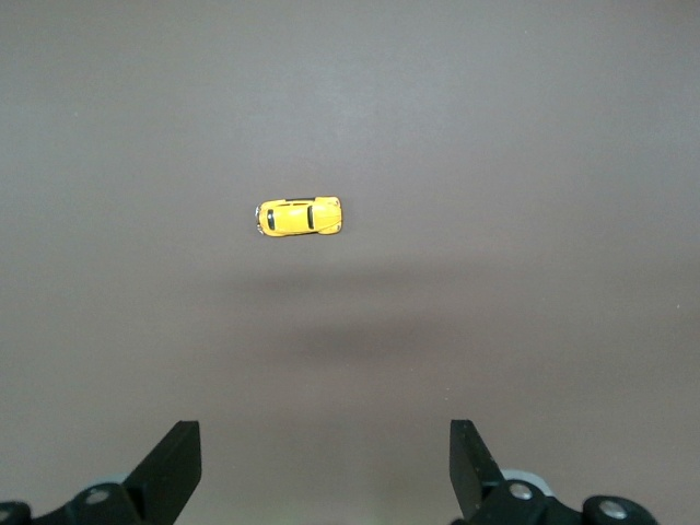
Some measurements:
At full length, the yellow beetle car near column 282, row 218 measures close to 0.107 m.
The estimated depth of the yellow beetle car near column 282, row 218 from the camera is 0.531 m.
The real-world width of the yellow beetle car near column 282, row 218 is close to 0.046 m.
